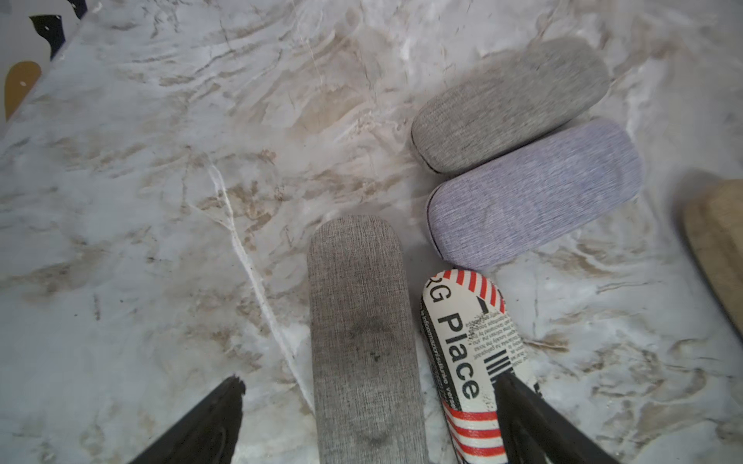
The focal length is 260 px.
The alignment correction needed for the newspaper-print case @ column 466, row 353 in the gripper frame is 5.5 centimetres to the right and 2.9 centimetres down.
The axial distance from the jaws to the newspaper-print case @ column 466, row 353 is 4.0 centimetres.
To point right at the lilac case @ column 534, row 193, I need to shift 11.0 centimetres to the right and 3.8 centimetres up.
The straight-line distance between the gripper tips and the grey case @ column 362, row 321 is 5.4 centimetres.
